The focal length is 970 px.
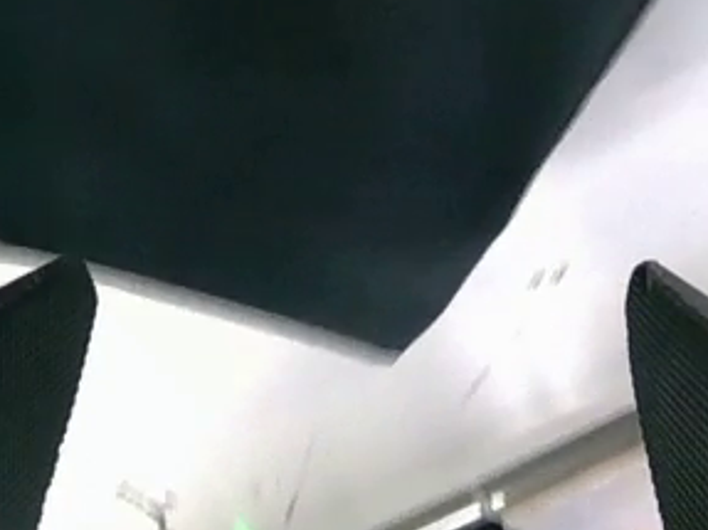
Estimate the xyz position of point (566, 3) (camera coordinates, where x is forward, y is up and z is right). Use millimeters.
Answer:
(152, 42, 34)

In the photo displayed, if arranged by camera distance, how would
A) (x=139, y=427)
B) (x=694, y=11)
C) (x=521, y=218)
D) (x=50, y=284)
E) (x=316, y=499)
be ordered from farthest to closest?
(x=316, y=499), (x=139, y=427), (x=521, y=218), (x=694, y=11), (x=50, y=284)

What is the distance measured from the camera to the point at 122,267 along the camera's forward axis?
0.594 ft

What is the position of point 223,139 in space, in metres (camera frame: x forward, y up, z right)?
(0.161, 0.021, -0.022)

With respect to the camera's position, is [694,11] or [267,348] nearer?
[694,11]

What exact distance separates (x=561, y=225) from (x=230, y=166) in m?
0.075

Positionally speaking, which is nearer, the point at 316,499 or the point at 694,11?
the point at 694,11

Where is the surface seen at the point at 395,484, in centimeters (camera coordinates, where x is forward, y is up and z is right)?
(28.5, -6.2, 1.2)

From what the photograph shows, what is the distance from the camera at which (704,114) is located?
18.4 cm

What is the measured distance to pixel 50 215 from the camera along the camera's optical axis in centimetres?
16.6

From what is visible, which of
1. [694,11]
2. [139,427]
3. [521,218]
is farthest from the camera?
[139,427]

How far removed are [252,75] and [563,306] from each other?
109 mm

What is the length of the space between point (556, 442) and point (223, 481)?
0.098m

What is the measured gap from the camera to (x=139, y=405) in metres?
0.220

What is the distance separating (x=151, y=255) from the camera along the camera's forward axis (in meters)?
0.180

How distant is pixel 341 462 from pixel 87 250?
0.376ft

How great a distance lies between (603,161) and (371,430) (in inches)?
4.00

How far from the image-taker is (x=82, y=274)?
0.150m

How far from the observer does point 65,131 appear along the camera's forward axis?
0.152m

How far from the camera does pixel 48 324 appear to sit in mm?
134

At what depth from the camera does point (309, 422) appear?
0.800 ft
